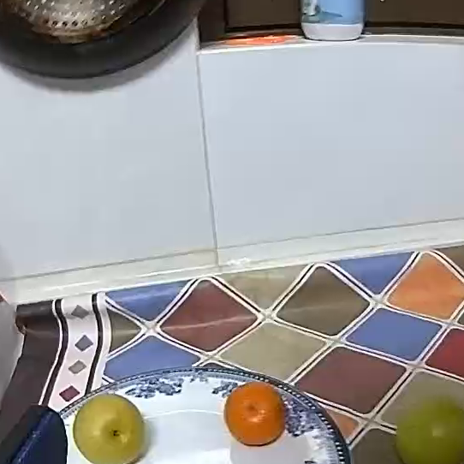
[request] Should a gripper that must stay clear of the orange @ (x=252, y=411) avoid moving right from the yellow-green fruit @ (x=110, y=426), as seen by the camera?
[reply] yes
[request] If a cover slid in from the right edge of the image, would the yellow-green fruit @ (x=110, y=426) be hidden after or before the orange @ (x=252, y=411)?
[reply] after
